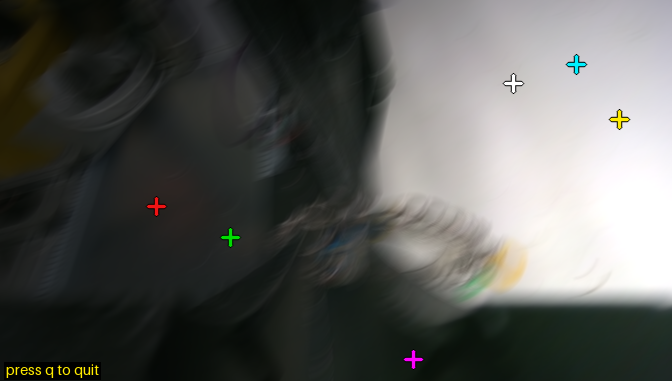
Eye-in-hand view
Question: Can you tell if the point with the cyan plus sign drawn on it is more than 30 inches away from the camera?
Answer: Nope

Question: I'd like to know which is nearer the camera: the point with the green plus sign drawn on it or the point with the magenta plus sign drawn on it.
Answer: point with the magenta plus sign drawn on it

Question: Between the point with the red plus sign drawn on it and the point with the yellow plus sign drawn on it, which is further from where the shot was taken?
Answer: point with the red plus sign drawn on it

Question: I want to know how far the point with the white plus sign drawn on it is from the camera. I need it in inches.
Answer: 20.5

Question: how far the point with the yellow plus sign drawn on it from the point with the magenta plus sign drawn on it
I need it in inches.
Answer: 21.3

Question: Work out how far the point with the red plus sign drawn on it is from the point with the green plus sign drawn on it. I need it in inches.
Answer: 6.4

